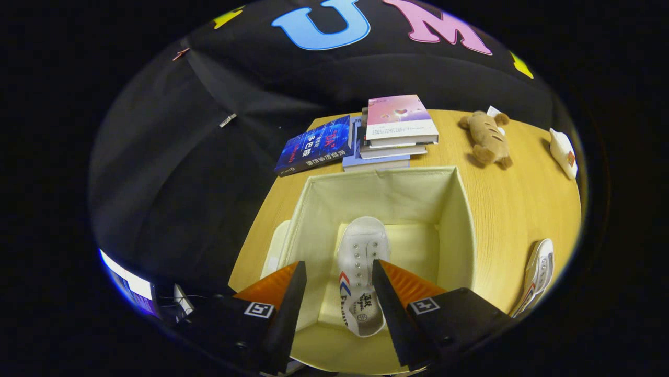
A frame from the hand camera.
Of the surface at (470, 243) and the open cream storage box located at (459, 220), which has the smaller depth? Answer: the surface at (470, 243)
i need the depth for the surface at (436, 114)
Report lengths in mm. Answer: 446 mm
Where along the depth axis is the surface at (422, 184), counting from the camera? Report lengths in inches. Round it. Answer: 8 in
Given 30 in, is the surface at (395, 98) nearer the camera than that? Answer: yes
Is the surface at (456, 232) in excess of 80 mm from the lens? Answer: yes
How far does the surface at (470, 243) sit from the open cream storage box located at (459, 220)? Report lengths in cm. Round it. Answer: 4 cm
